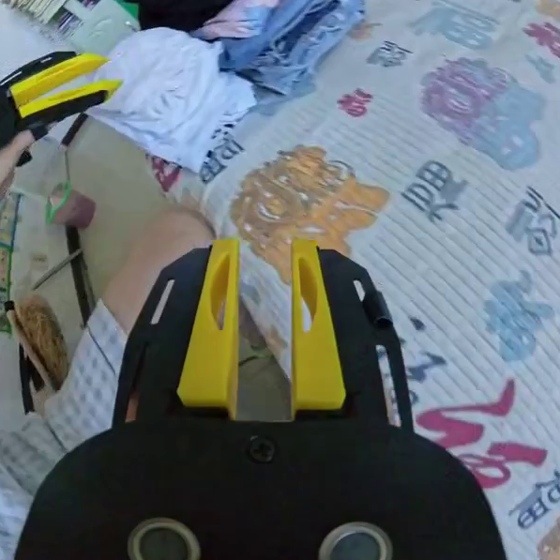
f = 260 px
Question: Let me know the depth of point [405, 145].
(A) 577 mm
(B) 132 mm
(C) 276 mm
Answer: C

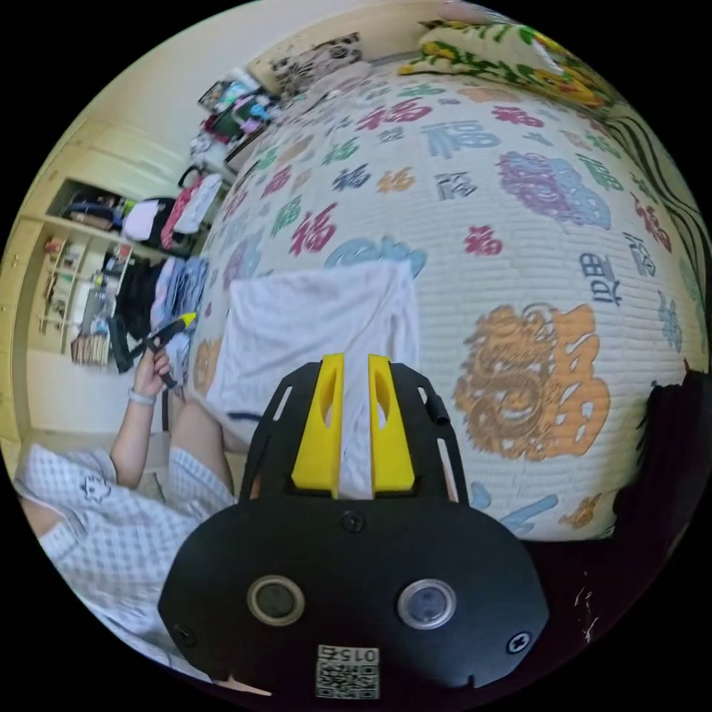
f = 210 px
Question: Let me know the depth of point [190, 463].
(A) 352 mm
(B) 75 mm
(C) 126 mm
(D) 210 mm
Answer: A

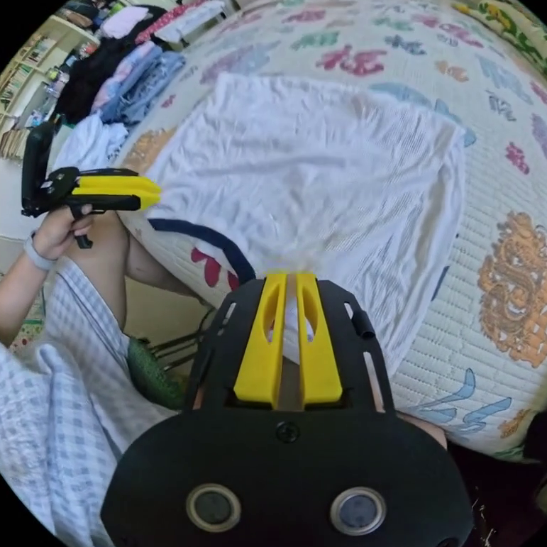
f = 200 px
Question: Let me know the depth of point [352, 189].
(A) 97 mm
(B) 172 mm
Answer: B

